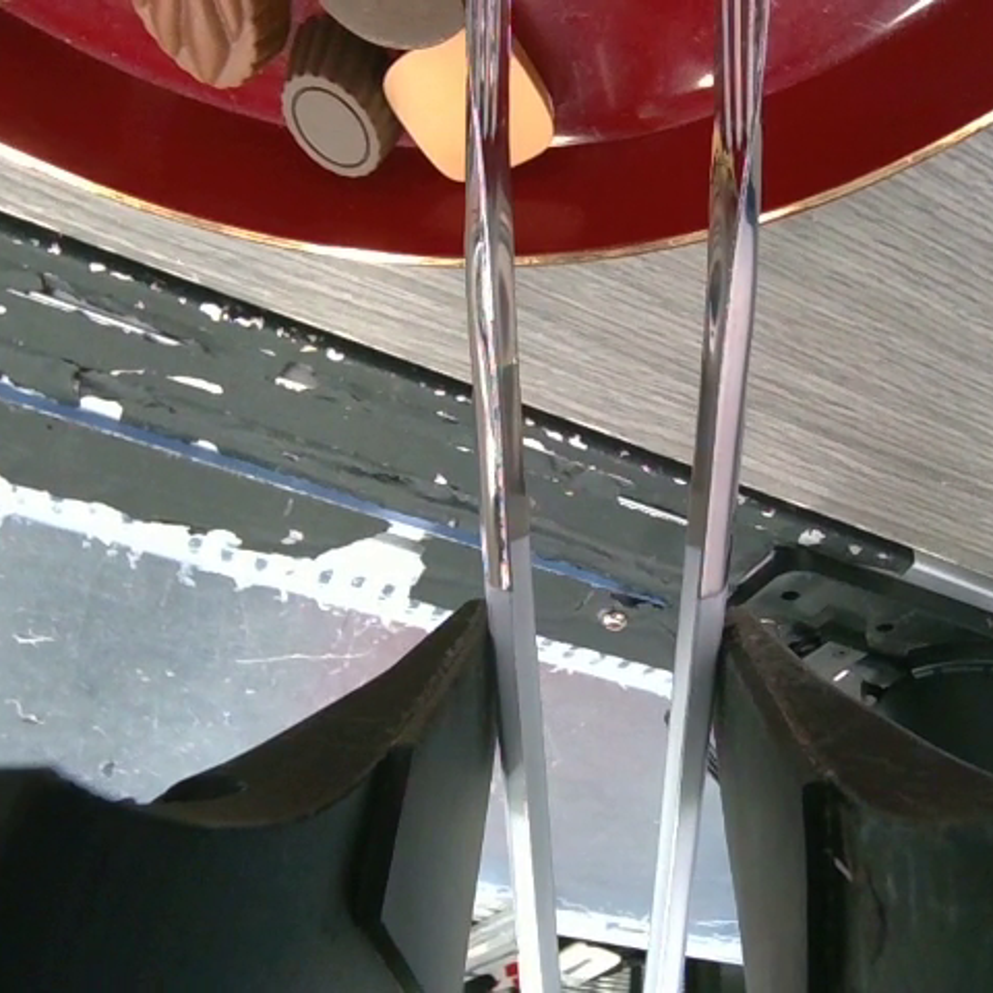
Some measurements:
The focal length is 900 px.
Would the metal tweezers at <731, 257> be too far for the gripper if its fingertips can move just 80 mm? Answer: No.
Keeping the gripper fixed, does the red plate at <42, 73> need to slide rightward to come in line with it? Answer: Yes.
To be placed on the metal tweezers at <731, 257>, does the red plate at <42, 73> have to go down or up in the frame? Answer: Down.
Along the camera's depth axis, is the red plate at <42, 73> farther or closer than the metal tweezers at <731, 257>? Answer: Farther.
